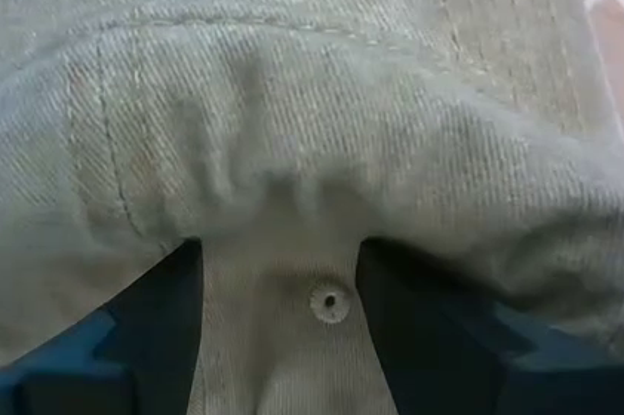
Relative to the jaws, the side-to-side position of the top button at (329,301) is 0.3 inches right.
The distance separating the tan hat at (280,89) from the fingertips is 1.9 inches.
